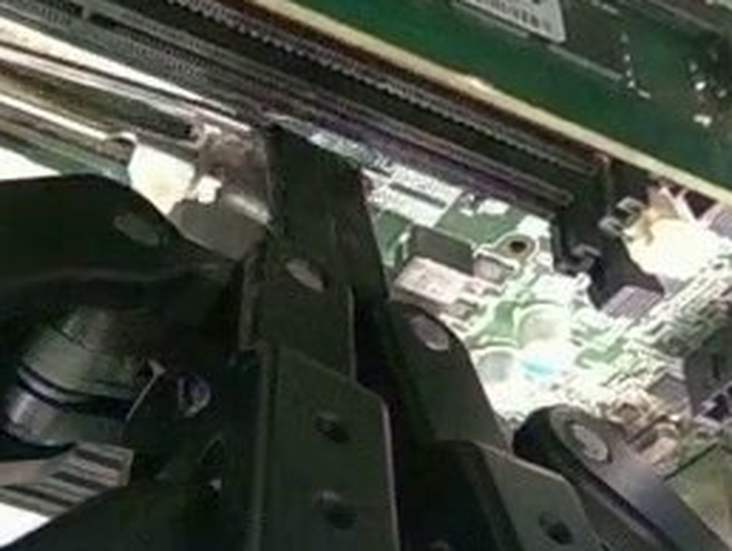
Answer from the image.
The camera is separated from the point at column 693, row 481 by 218 mm.
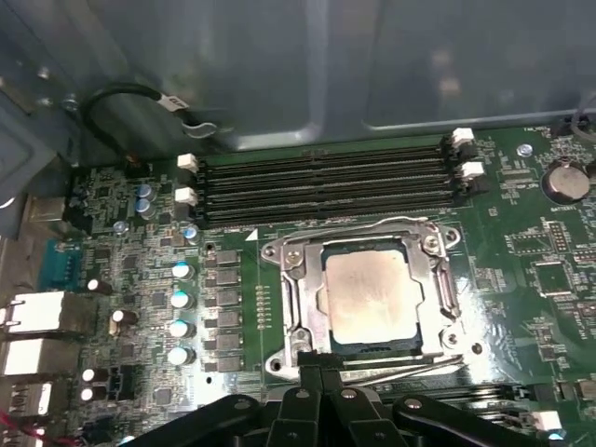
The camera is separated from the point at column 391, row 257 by 183 mm.
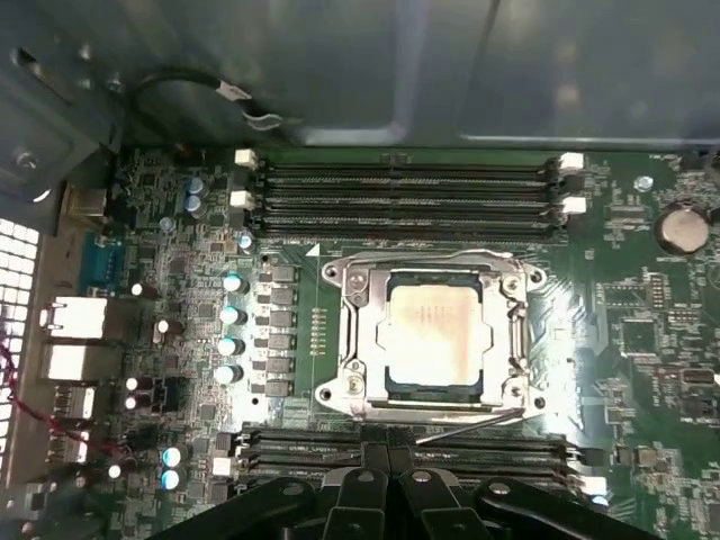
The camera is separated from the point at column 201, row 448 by 201 mm.
